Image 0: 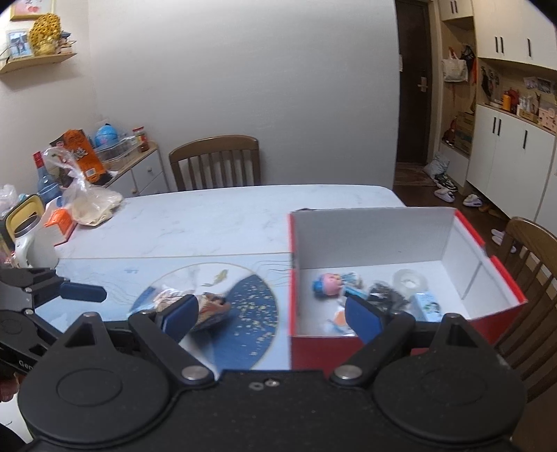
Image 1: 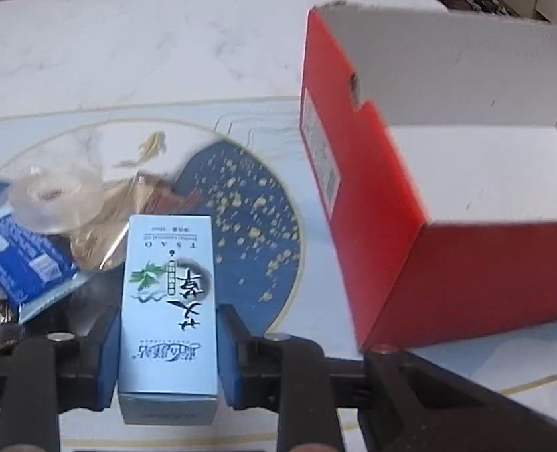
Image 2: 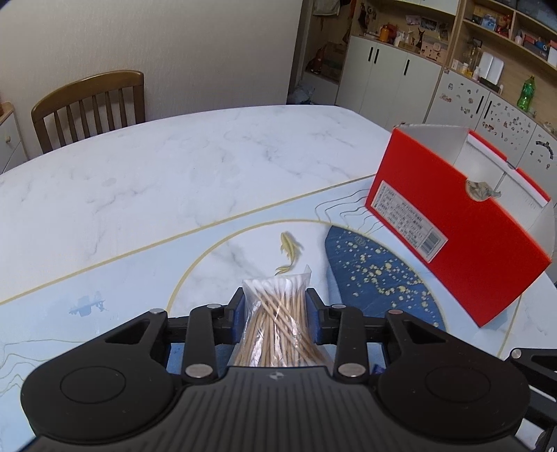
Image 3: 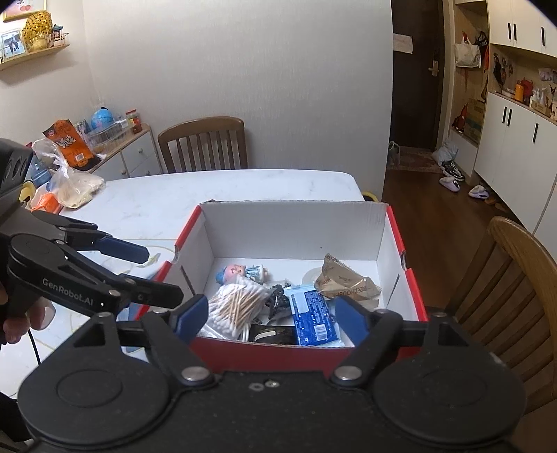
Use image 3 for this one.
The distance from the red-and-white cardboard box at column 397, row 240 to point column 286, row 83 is 40.9in.
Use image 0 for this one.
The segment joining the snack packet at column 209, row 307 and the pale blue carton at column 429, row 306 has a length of 10.9in.
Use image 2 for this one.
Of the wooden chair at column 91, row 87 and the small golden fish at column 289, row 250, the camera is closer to the small golden fish.
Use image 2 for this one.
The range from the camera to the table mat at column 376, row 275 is 9.2in.
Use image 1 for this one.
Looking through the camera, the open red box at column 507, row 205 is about 14.0in away.
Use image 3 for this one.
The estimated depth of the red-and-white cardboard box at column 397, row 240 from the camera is 10.7in.
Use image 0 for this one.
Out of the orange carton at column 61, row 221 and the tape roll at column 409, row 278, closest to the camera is the tape roll.
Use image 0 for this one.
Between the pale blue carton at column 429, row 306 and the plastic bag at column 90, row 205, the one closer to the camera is the pale blue carton.
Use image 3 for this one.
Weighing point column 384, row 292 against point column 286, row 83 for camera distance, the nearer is point column 384, row 292.
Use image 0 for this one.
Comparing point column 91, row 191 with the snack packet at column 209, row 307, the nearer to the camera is the snack packet at column 209, row 307.
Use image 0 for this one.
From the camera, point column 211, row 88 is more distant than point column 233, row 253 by 23.2in.
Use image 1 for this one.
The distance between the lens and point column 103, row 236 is 9.6in.
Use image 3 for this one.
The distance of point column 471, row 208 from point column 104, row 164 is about 95.4in.
